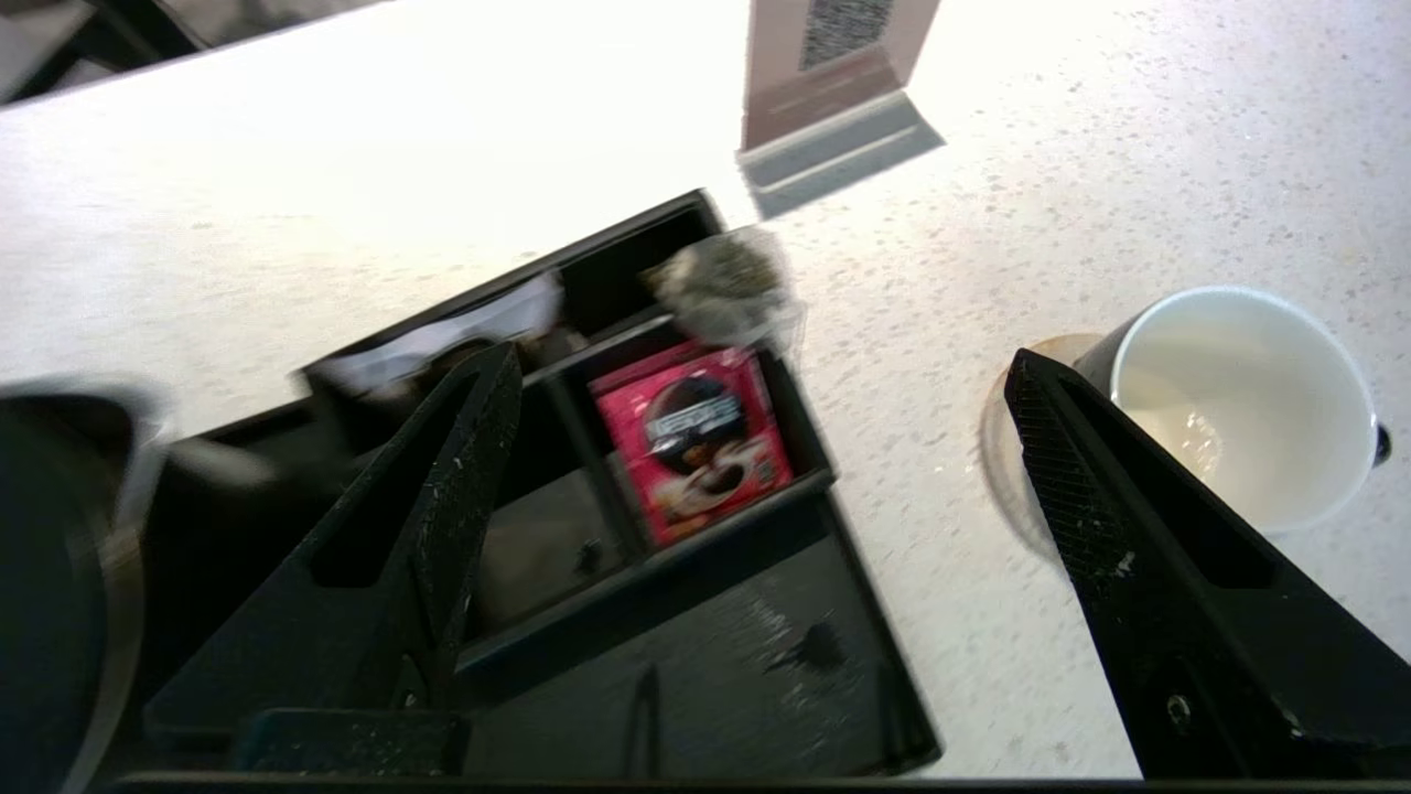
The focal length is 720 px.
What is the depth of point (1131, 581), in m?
0.088
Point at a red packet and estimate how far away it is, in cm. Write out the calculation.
Location: (688, 417)
Edges: (625, 465), (768, 404)
Size in the image = sqrt((768 - 625)^2 + (465 - 404)^2) = 155 px
True size ≈ 6.3 cm
Depth = focal length * true size / size in the image = 720 * 6.3 / 155 = 29.3 cm
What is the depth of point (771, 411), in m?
0.294
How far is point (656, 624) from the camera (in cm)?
31.5
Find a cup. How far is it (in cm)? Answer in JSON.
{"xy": [1221, 367], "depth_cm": 27.5}
